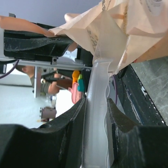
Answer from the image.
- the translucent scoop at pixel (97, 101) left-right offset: right 0.1 centimeters
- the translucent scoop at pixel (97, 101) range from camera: 14.2 centimeters
